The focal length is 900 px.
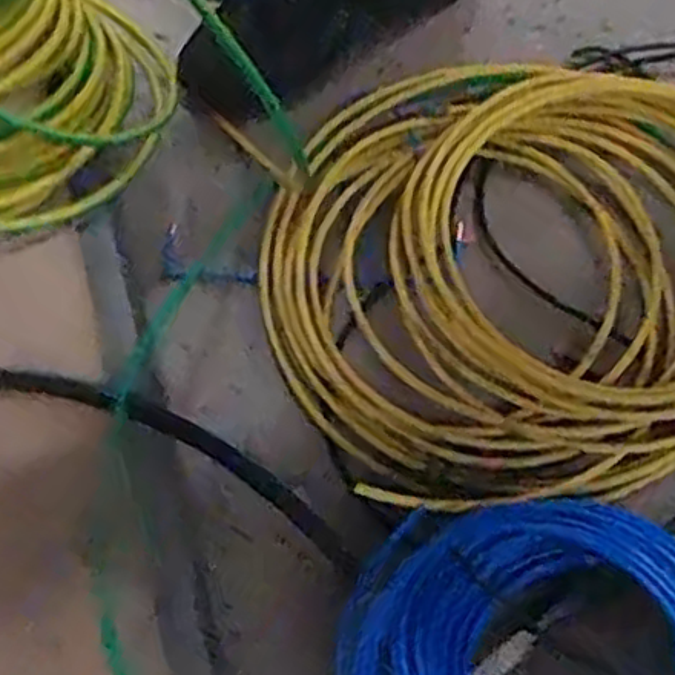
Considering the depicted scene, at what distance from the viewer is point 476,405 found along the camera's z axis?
1.926ft

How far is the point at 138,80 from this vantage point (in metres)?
0.615

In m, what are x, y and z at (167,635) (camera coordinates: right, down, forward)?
(-0.091, 0.160, 0.469)

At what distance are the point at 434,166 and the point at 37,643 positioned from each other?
40.5cm

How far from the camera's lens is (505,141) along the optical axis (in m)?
0.663

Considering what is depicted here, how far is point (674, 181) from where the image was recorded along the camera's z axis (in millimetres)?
634

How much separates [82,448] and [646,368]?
358 millimetres

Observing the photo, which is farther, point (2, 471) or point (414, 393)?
point (414, 393)

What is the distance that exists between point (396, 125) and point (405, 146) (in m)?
0.023

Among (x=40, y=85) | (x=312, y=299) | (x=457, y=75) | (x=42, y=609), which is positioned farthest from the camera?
(x=457, y=75)

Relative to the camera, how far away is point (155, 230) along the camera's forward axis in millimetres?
684

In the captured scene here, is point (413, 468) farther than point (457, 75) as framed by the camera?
No

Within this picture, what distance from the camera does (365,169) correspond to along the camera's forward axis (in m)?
0.666

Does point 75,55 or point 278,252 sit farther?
point 278,252

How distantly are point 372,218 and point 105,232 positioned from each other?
0.186m

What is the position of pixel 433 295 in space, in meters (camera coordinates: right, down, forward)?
(0.065, -0.028, 0.612)

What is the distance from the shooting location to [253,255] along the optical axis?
2.244ft

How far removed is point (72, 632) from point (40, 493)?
0.084 m

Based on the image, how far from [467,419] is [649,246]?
0.176 m

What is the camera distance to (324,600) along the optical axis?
54.6 centimetres

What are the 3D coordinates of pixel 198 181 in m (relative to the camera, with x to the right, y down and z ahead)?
(-0.107, -0.119, 0.701)

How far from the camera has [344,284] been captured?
2.069 ft

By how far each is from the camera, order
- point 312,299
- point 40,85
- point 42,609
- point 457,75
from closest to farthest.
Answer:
point 42,609 → point 40,85 → point 312,299 → point 457,75
